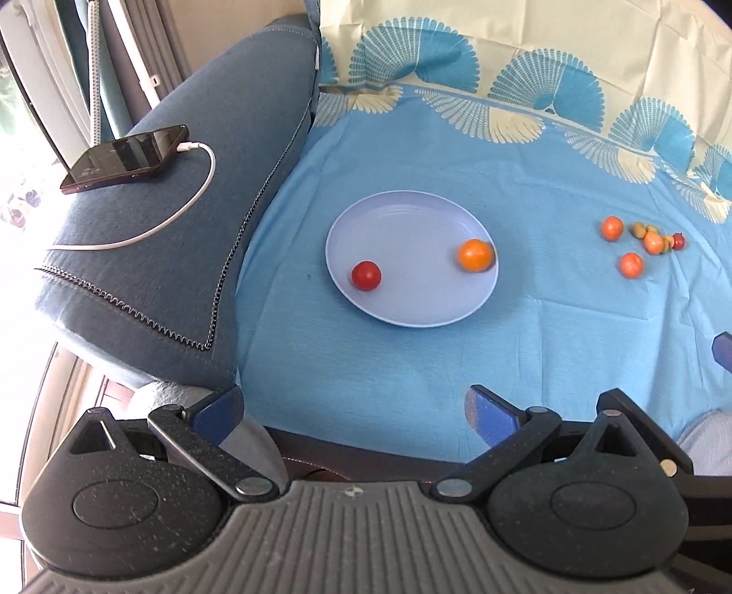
Measured from the camera, the orange fruit at pixel 476,255 is 35.6 centimetres away.
From the lens, the small red fruit at pixel 366,275 is about 35.5 centimetres away.
Relative to the camera, the phone at pixel 125,158 sits at a depth of 26.1 centimetres.
In terms of distance to the camera, between the pale blue plate at pixel 412,311 and point 217,345 the larger belongs to the pale blue plate at pixel 412,311.
In the comparison between point 588,152 and point 330,224, the closer to the camera is point 330,224.
The front-to-back separation from point 587,440 back to point 420,29 is 39.9 centimetres.
Point 407,324 appears at a camera distance of 32.9 centimetres.
